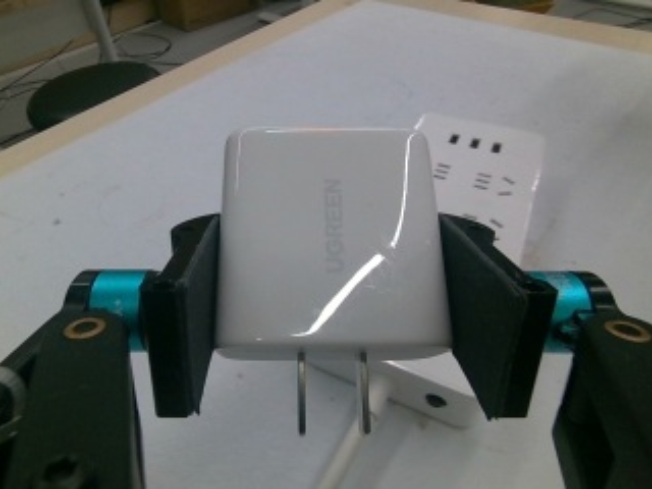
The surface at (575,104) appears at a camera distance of 408 mm.
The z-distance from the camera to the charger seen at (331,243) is 95 mm.
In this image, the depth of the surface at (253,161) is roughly 101 mm.
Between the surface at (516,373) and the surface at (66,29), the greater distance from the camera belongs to the surface at (66,29).
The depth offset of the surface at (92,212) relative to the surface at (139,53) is -1879 mm.
